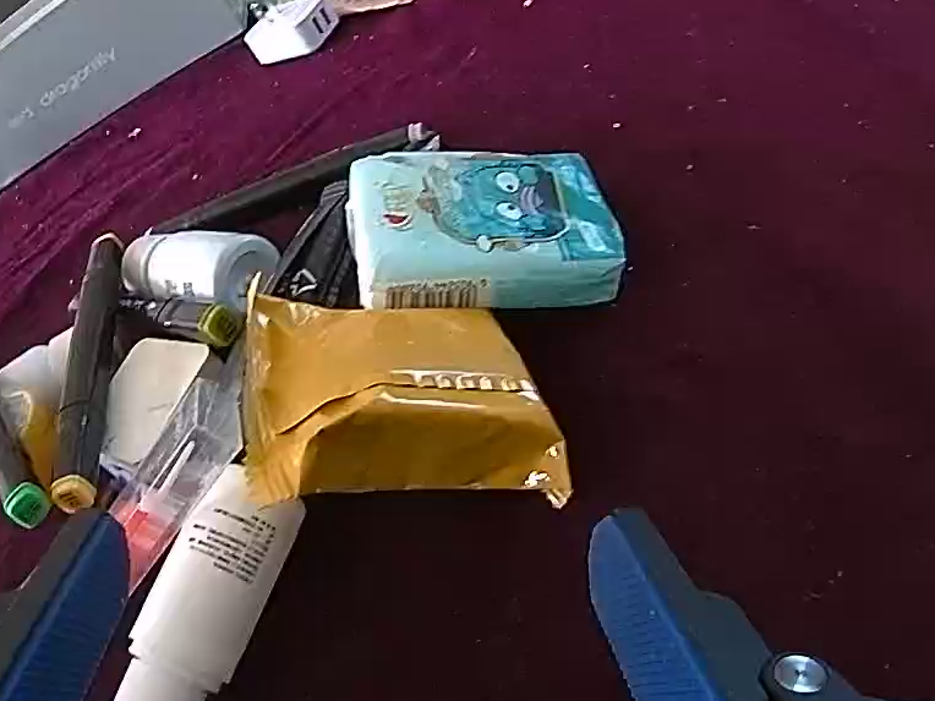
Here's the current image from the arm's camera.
Q1. In standard image pixel coordinates, would the check x(the white spray bottle @ <198, 614>) < x(the yellow foil pouch) pass?
A1. yes

Q2. Dragging the mouse pointer from the white spray bottle @ <198, 614> to the teal tissue pack in this image, which way would it move, left or right?
A2. right

